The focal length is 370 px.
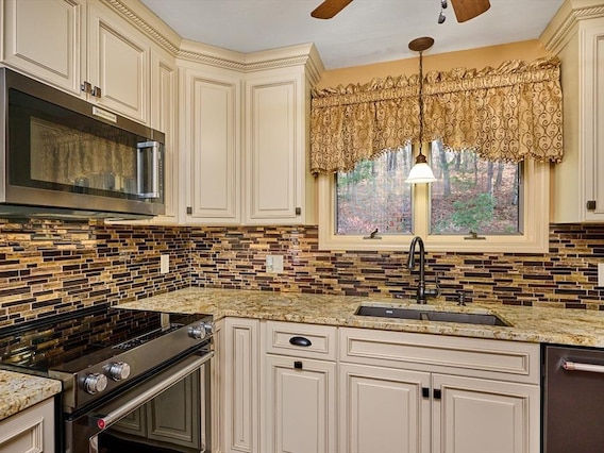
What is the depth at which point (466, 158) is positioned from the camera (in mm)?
2258

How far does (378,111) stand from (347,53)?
0.40 m

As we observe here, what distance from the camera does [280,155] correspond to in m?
2.23

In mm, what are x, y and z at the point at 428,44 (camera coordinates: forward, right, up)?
(2127, 719, 1045)

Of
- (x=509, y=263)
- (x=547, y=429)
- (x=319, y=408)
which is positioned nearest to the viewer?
(x=547, y=429)

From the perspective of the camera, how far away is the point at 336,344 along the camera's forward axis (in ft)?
5.84

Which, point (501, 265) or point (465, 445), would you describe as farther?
point (501, 265)

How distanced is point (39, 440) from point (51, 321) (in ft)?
2.55

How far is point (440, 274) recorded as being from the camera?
2222 millimetres

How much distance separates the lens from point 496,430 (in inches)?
61.9

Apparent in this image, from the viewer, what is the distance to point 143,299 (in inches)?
86.4

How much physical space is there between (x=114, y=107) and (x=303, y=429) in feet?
5.82

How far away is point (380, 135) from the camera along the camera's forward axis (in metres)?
2.28

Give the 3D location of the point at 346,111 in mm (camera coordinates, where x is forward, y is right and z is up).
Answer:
(2351, 279, 737)

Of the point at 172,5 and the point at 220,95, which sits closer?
the point at 172,5

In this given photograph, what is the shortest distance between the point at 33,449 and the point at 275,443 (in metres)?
1.19

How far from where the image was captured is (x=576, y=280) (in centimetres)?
203

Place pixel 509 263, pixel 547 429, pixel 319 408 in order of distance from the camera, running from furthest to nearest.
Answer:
pixel 509 263, pixel 319 408, pixel 547 429

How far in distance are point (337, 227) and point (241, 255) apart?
2.28 feet

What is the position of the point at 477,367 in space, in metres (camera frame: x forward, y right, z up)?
(1.59, 0.75, -0.60)

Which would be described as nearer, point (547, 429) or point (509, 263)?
point (547, 429)

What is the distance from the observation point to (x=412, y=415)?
1.67m

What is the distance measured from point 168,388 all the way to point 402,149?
6.12ft
